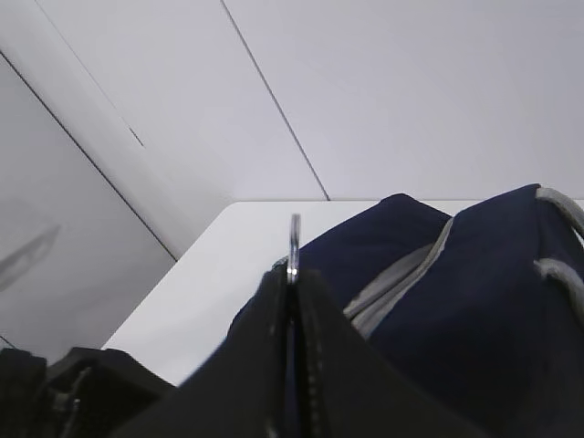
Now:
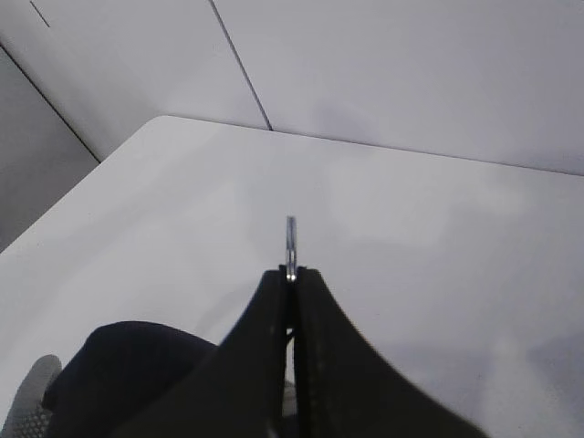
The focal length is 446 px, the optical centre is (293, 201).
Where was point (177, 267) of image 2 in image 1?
hidden
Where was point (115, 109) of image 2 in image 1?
[193, 205]
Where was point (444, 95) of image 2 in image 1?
[465, 153]
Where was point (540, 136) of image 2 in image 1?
[542, 173]
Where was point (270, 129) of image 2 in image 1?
[328, 199]
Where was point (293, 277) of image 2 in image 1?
on the gripper
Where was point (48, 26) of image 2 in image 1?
[143, 145]
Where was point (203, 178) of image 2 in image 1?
[282, 243]
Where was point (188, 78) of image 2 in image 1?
[260, 169]
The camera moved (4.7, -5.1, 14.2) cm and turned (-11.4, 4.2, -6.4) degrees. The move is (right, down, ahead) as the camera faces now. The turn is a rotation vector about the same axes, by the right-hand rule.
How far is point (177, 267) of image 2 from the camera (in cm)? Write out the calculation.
Match in image 1: hidden, so can't triangulate
Depth by eye ≈ 48.1 cm
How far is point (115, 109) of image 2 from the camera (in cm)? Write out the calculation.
Match in image 1: (193, 205)
Lens distortion: small
Without the rotation = (193, 205) rotated by (11.4, -4.2, 6.4) degrees = (161, 101)
Disparity in x = 161 - 115 = 46 px
Pixels from centre = 161 - 293 = -132 px
Depth = (focal length × move right - pixels from centre × move ahead) / disparity = (446 × 4.7 - (-132) × 14.2) / 46 = (2096.2 - (-1874.4)) / 46 = 3970.6 / 46 = 86.3 cm
